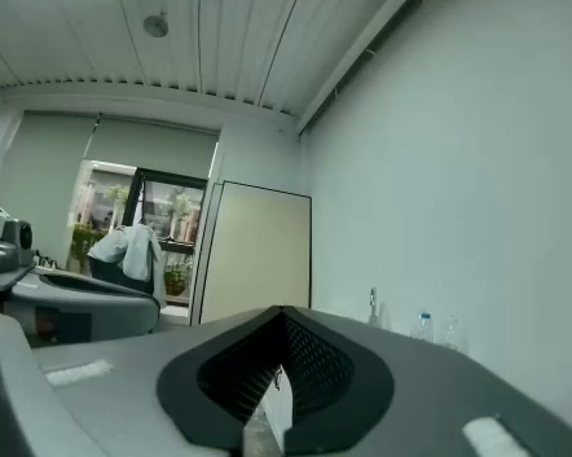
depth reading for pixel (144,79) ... 5 ft
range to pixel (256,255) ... 5 ft
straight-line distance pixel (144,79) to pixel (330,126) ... 7 ft
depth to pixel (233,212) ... 6 ft
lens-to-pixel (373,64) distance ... 4 ft
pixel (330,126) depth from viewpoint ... 6 ft
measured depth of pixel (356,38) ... 4 ft
